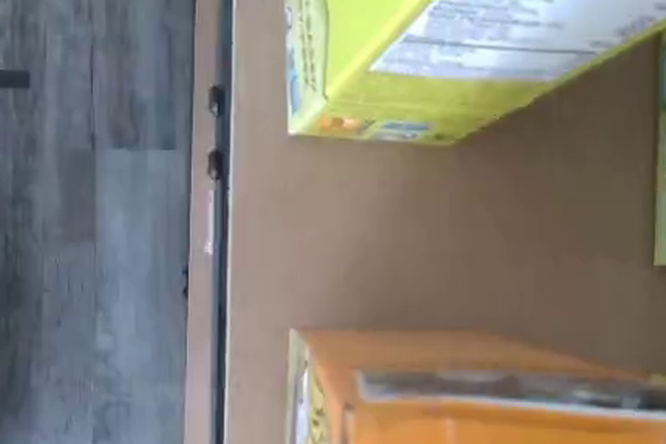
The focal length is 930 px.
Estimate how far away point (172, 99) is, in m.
0.985
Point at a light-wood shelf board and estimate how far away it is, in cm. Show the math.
Location: (404, 242)
Edge pixels: (230, 239), (652, 245)
Size in pixels = sqrt((652 - 230)^2 + (245 - 239)^2) = 422 px
Actual size: about 12.4 cm
Depth = focal length * actual size / size in pixels = 930 * 12.4 / 422 = 27.3 cm
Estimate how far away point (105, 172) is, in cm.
97.4
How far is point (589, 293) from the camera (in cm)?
27.3
